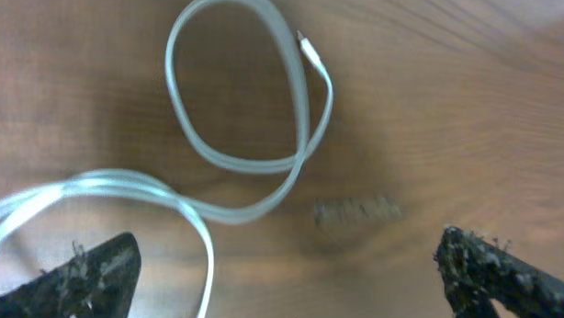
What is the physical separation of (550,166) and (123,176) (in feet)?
1.53

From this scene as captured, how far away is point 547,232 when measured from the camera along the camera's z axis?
352mm

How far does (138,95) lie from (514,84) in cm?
39.1

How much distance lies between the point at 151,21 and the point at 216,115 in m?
0.06

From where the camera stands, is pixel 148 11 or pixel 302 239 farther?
pixel 302 239

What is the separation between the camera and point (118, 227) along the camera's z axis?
0.15 m

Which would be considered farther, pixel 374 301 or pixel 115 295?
pixel 374 301

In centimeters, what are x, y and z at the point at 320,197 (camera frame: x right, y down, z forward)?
(2.7, 2.7, 20.9)

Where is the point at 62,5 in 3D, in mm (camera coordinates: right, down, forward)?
(-109, -76, 146)

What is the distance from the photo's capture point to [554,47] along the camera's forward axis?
38.7 cm

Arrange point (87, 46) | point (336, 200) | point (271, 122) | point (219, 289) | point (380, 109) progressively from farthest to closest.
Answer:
point (380, 109) > point (336, 200) > point (271, 122) > point (219, 289) > point (87, 46)

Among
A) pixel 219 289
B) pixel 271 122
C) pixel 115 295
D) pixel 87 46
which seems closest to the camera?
pixel 115 295

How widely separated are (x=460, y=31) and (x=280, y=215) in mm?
263

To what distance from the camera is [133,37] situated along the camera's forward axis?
6.29 inches

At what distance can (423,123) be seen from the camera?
0.26 m

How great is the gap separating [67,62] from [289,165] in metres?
0.13

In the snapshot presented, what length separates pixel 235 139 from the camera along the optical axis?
0.602ft

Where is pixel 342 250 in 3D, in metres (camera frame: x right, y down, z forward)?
(0.043, 0.066, 0.216)

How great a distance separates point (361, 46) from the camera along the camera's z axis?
0.767ft

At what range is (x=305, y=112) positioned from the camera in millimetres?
207

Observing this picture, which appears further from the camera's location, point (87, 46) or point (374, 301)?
point (374, 301)

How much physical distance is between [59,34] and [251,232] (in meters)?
0.15

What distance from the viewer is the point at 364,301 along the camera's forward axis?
222 millimetres
